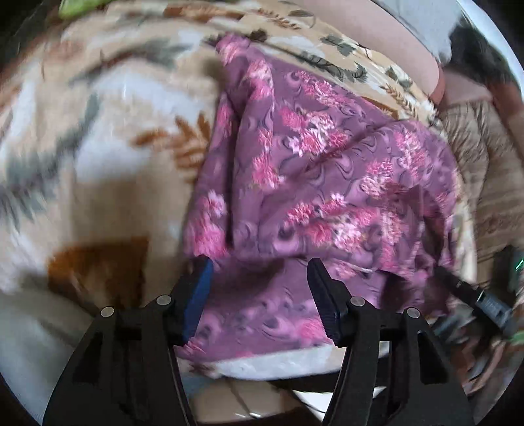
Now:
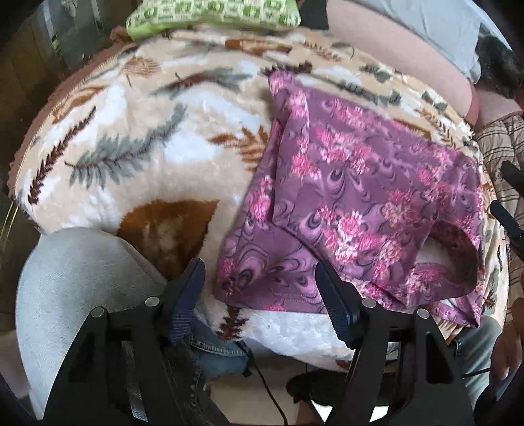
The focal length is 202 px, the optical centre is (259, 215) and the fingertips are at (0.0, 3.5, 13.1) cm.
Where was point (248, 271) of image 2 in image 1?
[205, 329]
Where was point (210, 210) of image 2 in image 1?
[141, 253]
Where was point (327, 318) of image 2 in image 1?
[304, 350]
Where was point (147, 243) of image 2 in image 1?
[81, 295]
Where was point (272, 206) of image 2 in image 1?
[230, 235]
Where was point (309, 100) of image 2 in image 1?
[274, 72]
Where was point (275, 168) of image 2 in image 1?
[230, 175]
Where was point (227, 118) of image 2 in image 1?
[154, 107]
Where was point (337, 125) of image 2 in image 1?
[306, 103]
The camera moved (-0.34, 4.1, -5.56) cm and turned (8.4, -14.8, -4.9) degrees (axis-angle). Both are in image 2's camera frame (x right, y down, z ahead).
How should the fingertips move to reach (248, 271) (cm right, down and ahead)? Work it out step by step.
Match in image 1: (205, 329)
Lens distortion: too large to triangulate
Depth ≈ 16.2 cm
Right of the camera ≈ -0.9 cm
Down from the camera ≈ 4.7 cm
From the fingertips = (right, down, depth) - fingertips = (-0.9, 4.7, 16.2) - (0.0, 3.5, 13.1) = (-0.9, 1.2, 3.1) cm
Between the fingers? no
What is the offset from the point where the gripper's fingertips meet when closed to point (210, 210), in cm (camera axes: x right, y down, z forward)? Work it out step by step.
Match in image 1: (141, 253)
Lens distortion: significant, but it mostly cancels in the depth
Corrected for the turn = (141, 253) rotated by (-8.4, 14.8, 4.9) degrees = (197, 271)
Shift in y = 271 - 210 = 61 px
Pixels from centre = 271 - 215 = 56 px
Depth = (focal length × move down - pixels from centre × move ahead) / shift = (202 × 4.1 - 56 × (-5.56)) / 61 = (828.2 - (-311.36)) / 61 = 1139.56 / 61 = 18.7 cm
Right of the camera = (x - centre x) × depth / focal length = (210 - 259) × 18.7 / 202 = -4.5 cm
Down from the camera = (y - centre y) × depth / focal length = (210 - 215) × 18.7 / 202 = -0.5 cm
From the fingertips = (right, down, depth) - fingertips = (-4.5, -0.5, 18.7) - (0.0, 3.5, 13.1) = (-4.5, -4.0, 5.6) cm
Between the fingers? no
